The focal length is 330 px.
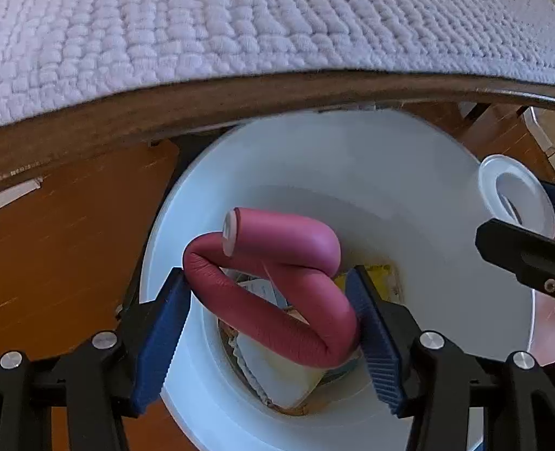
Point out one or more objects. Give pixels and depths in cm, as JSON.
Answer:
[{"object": "white trash bin", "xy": [458, 331], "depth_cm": 23.4}, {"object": "bent pink foam roller", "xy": [280, 271], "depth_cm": 9.7}]

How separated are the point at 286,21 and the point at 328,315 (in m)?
0.121

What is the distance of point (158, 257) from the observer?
172 mm

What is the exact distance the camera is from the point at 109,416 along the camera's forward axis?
0.054 m

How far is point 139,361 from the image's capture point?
7.3cm

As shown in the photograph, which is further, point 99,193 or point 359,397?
point 99,193

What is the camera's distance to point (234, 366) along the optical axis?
0.931 feet

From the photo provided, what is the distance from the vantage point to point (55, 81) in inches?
4.01

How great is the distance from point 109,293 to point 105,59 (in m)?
0.831

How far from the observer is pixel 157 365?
8.2 cm

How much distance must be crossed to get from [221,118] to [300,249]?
0.058 meters

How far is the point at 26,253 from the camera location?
0.783m

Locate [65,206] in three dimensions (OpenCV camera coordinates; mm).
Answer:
(-631, -47, 851)

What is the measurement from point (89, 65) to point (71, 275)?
2.870ft

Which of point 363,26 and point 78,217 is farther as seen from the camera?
point 78,217

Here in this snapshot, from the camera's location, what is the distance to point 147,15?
11.9 centimetres

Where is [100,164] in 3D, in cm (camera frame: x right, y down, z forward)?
(-54.4, -18.1, 91.1)

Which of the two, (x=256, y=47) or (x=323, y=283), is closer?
(x=323, y=283)
